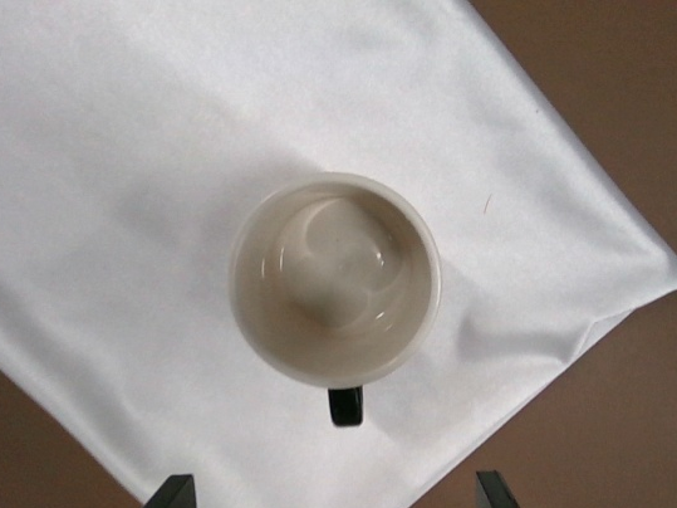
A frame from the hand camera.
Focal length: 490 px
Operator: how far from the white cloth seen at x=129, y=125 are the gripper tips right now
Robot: 234 millimetres
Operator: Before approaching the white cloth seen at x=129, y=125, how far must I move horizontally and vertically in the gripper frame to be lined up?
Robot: left: 125 millimetres, then up: 148 millimetres
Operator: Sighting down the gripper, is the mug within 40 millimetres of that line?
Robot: no
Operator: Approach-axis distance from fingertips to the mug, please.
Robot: 137 millimetres
